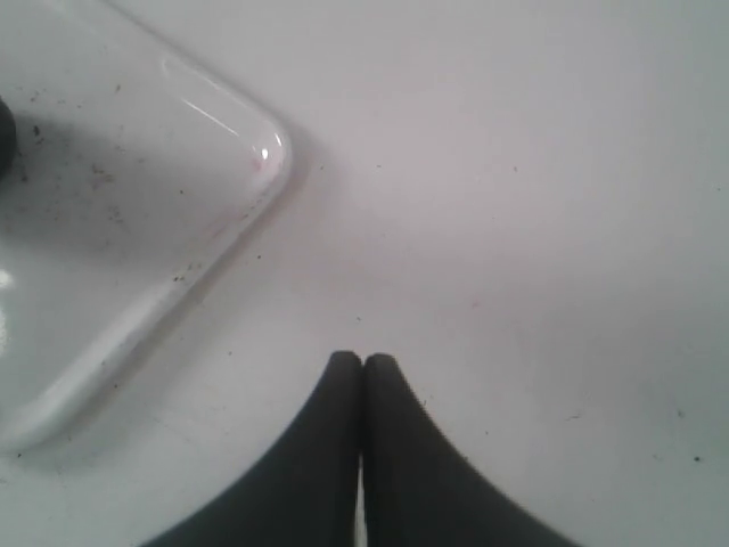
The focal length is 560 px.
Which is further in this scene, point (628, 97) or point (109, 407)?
point (628, 97)

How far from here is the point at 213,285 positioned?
257 millimetres

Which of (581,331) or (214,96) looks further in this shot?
(214,96)

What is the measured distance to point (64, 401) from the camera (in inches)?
9.00

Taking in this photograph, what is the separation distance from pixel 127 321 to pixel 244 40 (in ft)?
0.545

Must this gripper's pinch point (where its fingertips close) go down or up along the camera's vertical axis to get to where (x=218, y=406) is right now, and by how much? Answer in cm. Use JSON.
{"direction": "down", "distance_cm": 3.4}

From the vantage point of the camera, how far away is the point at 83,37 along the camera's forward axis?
30.2 cm

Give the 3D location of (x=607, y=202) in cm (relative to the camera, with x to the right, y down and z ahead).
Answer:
(12.6, -2.5, 29.1)

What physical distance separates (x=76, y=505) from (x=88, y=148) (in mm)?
161

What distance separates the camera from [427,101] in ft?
1.003

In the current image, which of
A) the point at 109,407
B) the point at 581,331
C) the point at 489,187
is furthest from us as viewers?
the point at 489,187

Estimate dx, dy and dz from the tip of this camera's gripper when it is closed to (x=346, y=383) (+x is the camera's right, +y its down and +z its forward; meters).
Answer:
(-0.002, -0.008, -0.019)

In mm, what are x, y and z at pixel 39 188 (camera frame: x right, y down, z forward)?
(-152, -29, 267)

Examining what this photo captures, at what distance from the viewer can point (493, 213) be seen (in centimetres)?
28.3

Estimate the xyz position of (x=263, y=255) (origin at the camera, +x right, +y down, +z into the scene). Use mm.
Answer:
(-47, 3, 264)

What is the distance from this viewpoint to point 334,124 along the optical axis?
0.296 m

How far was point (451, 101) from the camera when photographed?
0.307 metres

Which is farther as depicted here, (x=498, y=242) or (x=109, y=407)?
(x=498, y=242)

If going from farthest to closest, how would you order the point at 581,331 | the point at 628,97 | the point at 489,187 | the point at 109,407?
the point at 628,97, the point at 489,187, the point at 581,331, the point at 109,407

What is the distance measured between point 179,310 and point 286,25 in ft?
0.565

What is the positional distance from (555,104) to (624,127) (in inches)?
1.55

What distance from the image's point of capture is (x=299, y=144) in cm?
28.9

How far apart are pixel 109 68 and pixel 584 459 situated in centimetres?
29.7

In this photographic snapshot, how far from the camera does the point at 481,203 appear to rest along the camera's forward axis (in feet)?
0.933

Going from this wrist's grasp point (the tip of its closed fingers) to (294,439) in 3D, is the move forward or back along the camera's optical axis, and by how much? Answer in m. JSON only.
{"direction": "back", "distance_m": 0.038}

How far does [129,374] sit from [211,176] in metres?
0.099

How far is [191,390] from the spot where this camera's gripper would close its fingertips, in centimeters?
14.1
